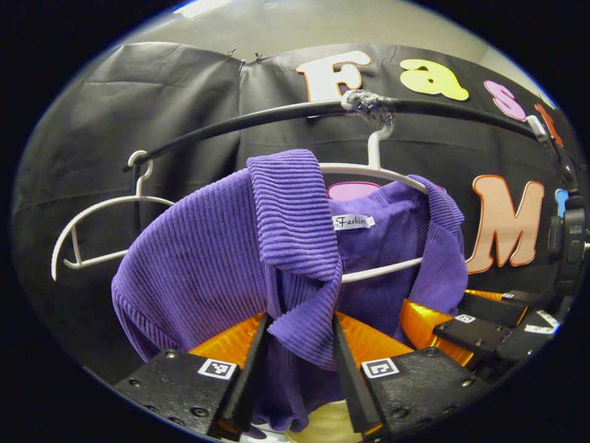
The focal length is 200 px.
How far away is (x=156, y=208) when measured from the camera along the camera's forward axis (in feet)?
1.282

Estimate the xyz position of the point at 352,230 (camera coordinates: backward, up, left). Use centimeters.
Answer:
(-15.6, -0.8, -4.7)

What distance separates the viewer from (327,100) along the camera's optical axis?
143 millimetres

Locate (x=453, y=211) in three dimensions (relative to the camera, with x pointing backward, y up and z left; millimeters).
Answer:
(-144, 12, -153)

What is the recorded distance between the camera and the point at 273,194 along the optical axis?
89mm

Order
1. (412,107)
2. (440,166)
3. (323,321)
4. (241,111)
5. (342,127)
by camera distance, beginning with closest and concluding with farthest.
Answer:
(323,321) → (412,107) → (440,166) → (342,127) → (241,111)

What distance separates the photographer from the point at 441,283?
0.136 meters

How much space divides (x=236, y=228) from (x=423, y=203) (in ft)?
0.561

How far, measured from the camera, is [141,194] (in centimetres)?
25.5

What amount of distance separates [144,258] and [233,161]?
55.7cm

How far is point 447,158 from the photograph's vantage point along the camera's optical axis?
358mm

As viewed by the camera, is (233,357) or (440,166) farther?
(440,166)

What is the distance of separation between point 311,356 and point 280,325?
0.028 meters

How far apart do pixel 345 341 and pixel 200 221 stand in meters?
0.100

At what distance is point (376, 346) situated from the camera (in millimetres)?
70

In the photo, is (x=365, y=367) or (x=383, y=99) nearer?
(x=365, y=367)

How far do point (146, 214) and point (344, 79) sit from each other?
0.691 meters

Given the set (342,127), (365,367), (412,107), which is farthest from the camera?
(342,127)

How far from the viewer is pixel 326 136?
0.495 meters

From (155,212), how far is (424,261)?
52.3 centimetres

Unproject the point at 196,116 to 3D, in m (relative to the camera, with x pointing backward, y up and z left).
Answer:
(-0.460, 0.361, 0.300)

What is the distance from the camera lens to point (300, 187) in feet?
0.309

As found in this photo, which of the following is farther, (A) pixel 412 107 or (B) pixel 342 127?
(B) pixel 342 127
